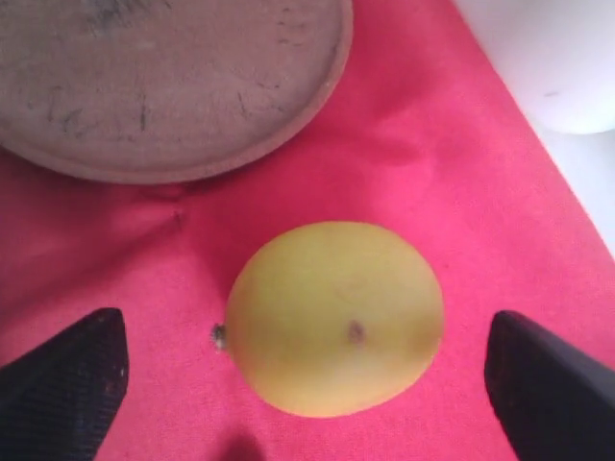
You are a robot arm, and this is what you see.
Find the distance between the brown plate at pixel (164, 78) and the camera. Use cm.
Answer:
about 17.3 cm
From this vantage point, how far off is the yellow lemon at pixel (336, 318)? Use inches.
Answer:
about 4.5 in
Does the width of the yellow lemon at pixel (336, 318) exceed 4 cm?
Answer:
yes
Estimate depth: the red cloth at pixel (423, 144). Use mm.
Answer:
about 183 mm
